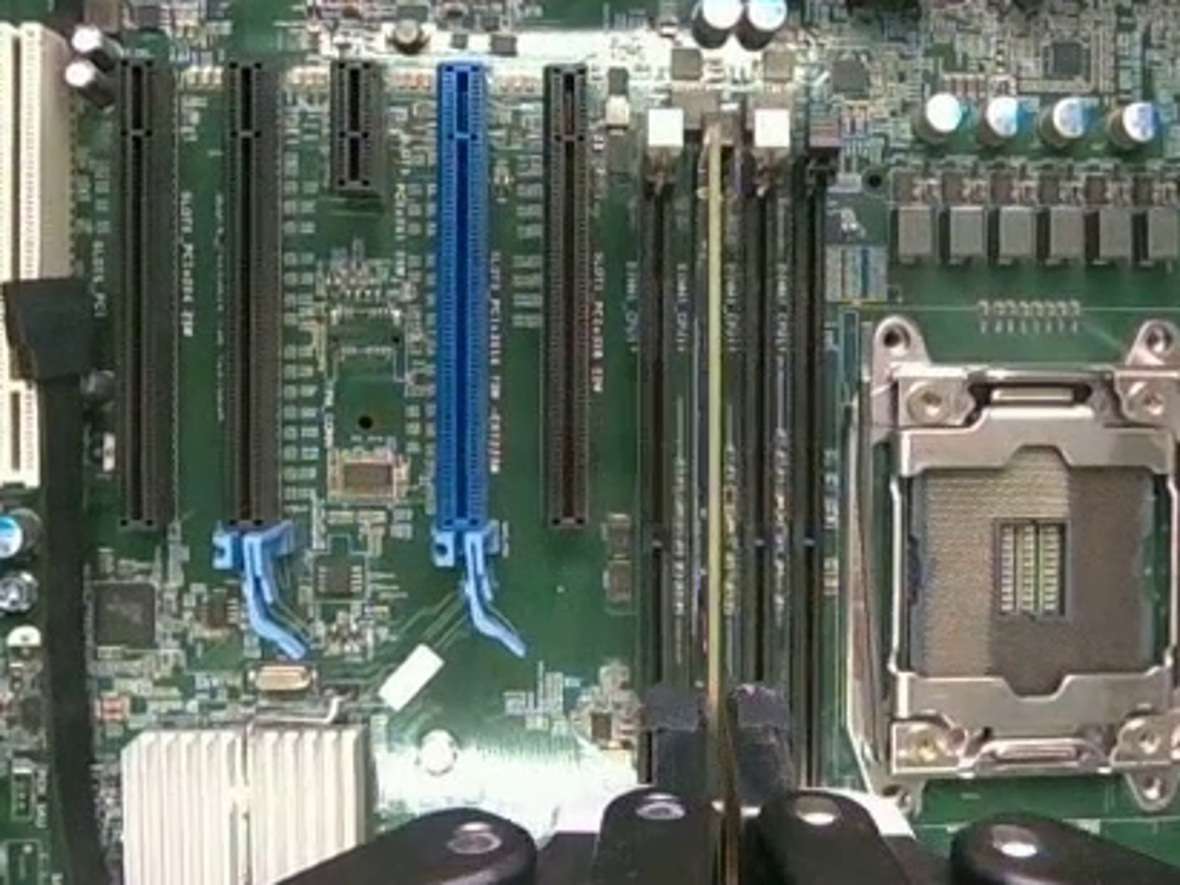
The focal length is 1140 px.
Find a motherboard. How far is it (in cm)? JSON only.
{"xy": [380, 596], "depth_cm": 22.4}
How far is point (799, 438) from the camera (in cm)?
22.7
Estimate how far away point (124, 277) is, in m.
0.211
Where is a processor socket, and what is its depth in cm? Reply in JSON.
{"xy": [1026, 561], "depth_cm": 23.1}
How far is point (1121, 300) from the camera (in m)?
0.234
